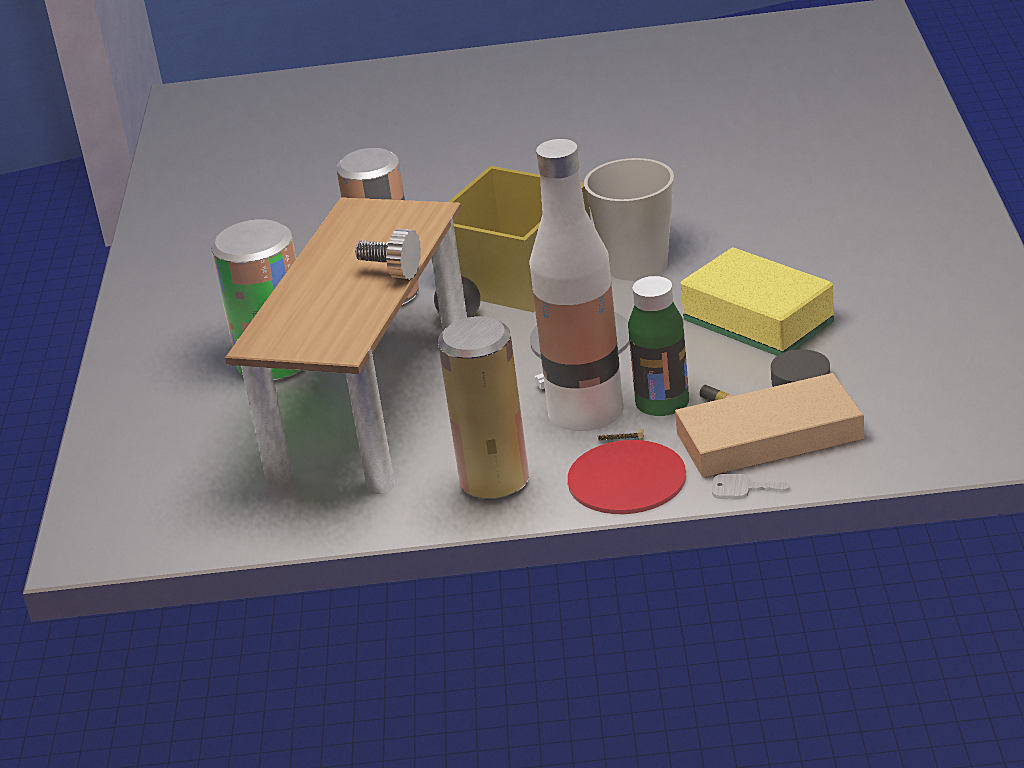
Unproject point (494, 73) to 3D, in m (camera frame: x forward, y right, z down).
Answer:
(2.219, -0.018, -0.325)

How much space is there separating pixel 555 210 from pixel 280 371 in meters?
0.316

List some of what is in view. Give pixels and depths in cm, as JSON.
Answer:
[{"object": "cup", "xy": [632, 214], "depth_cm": 178.5}, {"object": "sponge", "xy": [757, 301], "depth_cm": 170.8}]

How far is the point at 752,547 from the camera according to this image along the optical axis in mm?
2988

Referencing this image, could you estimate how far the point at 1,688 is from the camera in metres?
2.912

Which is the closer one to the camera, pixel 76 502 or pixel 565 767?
pixel 76 502

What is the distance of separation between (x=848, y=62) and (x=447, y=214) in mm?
621

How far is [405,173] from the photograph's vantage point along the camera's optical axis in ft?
6.725

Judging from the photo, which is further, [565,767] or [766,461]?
[565,767]

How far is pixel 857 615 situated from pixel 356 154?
1.305 m

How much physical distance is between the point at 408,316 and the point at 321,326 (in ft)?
0.822

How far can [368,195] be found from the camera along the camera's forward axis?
177.2cm

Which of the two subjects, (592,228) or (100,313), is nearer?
(592,228)

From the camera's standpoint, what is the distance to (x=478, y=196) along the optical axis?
6.148 ft

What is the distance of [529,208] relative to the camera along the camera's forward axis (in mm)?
1885

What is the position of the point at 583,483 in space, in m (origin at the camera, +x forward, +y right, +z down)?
(1.584, 0.053, 0.074)

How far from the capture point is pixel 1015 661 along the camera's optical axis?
2.730 metres

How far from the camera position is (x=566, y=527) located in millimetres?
1548
